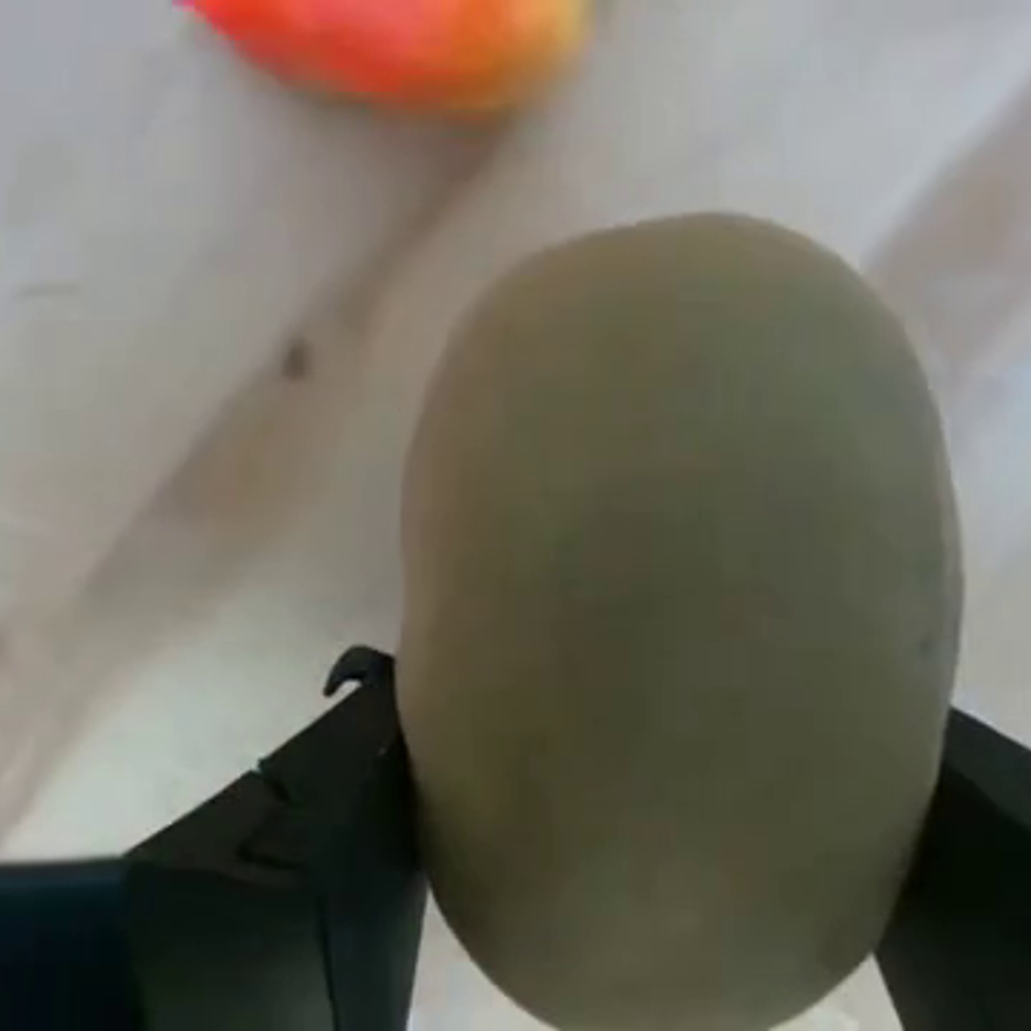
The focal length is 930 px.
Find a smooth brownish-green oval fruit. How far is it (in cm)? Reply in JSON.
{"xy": [680, 605], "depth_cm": 6.6}
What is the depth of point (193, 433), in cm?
10.5
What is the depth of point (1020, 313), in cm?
11.8
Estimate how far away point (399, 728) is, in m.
0.084
